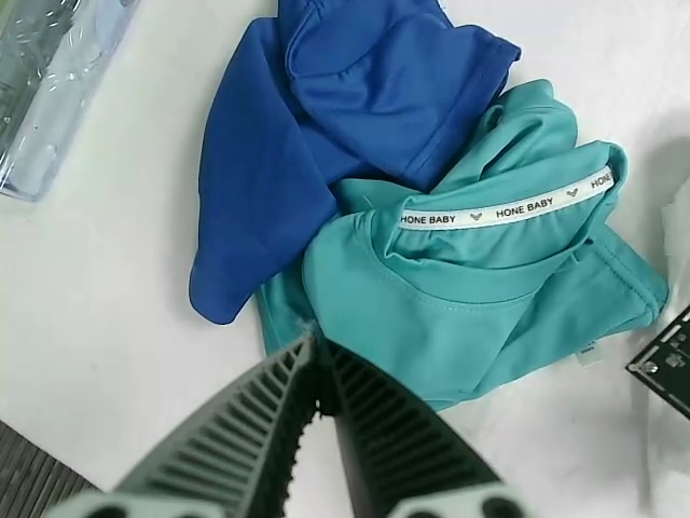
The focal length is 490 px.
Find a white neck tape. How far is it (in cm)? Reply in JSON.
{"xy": [525, 209], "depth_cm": 24.3}
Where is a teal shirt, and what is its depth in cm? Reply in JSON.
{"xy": [460, 308], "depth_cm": 24.9}
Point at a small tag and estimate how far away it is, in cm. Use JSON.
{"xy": [590, 355], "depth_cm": 27.2}
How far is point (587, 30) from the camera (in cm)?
29.5
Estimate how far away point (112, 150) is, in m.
0.358
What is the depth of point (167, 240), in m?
0.342
